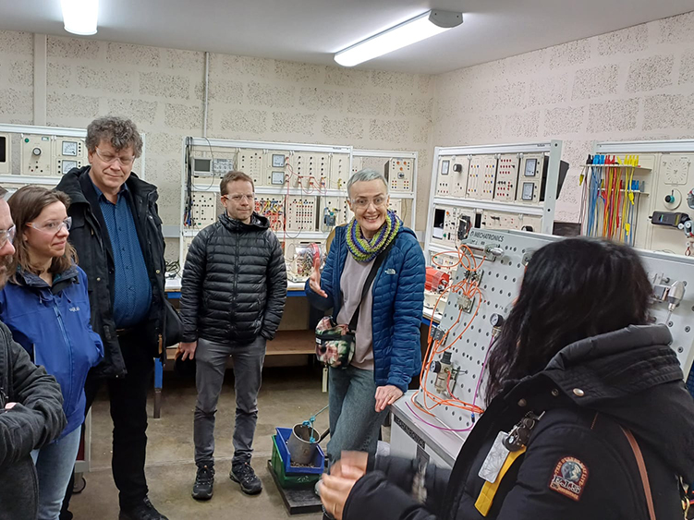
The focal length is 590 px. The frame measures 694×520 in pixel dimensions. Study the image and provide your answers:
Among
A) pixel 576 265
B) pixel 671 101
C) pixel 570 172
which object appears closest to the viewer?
pixel 576 265

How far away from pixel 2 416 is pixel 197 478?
1934 mm

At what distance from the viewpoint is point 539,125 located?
4.71 meters

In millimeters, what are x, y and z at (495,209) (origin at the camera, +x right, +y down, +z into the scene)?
(921, -316, 3750)

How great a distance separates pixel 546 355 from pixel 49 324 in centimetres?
144

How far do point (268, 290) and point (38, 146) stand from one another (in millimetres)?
2460

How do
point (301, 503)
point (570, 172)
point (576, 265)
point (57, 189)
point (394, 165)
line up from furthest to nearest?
point (394, 165), point (570, 172), point (301, 503), point (57, 189), point (576, 265)

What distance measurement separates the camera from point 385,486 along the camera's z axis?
1146mm

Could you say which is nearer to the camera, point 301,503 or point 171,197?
point 301,503

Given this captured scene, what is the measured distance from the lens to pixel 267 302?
121 inches

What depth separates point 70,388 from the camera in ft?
5.86

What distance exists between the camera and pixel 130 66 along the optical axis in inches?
192

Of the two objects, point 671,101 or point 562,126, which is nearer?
point 671,101

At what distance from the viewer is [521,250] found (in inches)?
73.7

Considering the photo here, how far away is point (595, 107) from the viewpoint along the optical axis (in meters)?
4.23

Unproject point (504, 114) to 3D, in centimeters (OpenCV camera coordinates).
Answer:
(131, -122, 506)

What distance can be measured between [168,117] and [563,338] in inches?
184

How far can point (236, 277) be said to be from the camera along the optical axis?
2941mm

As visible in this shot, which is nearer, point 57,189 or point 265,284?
point 57,189

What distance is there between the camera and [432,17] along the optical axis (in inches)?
148

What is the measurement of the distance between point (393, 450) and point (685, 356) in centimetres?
103

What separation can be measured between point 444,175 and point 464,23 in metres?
1.02

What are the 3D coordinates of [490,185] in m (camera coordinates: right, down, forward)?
(0.90, -0.47, 3.81)
